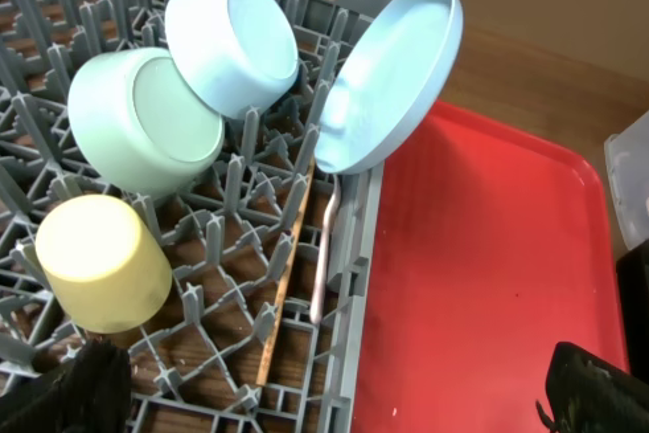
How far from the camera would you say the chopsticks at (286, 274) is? around 14.1 inches
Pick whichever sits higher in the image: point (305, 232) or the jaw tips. point (305, 232)
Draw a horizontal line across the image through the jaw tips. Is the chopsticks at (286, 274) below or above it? above
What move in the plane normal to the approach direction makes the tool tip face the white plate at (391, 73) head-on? right: 1.9 inches, then up: 0.6 inches
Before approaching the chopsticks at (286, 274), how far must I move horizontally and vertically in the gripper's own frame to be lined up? left: 1.8 inches, then down: 5.2 inches
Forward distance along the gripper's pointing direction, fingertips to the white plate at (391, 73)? around 13.4 inches
